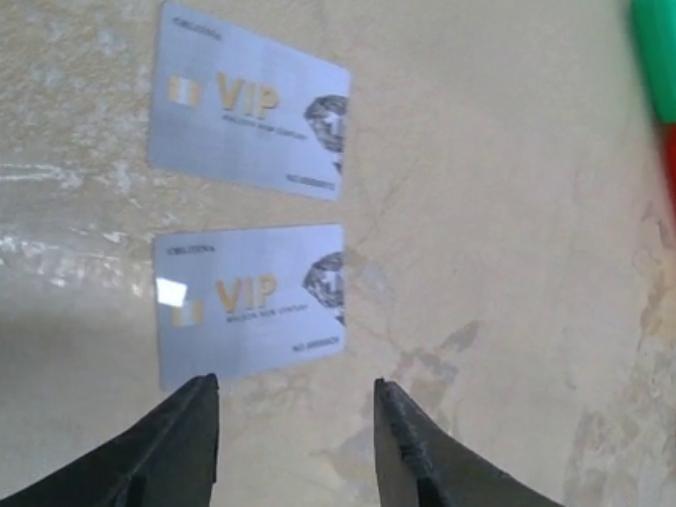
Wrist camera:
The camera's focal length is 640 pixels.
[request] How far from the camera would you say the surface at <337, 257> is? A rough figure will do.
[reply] Its depth is about 26cm.
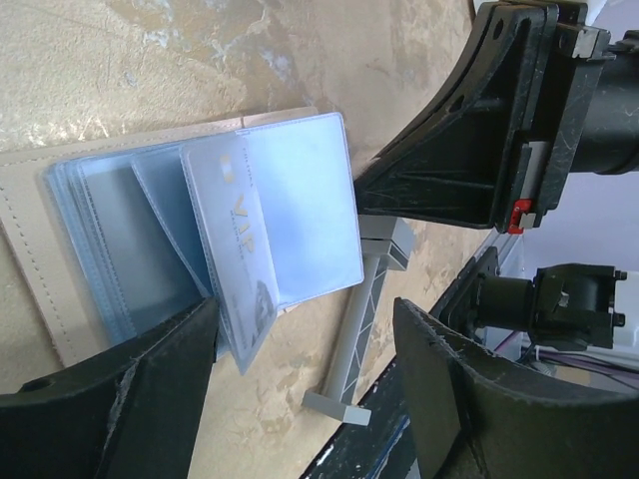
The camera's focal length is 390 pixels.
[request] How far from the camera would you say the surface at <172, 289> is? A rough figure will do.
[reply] Its depth is about 15cm.
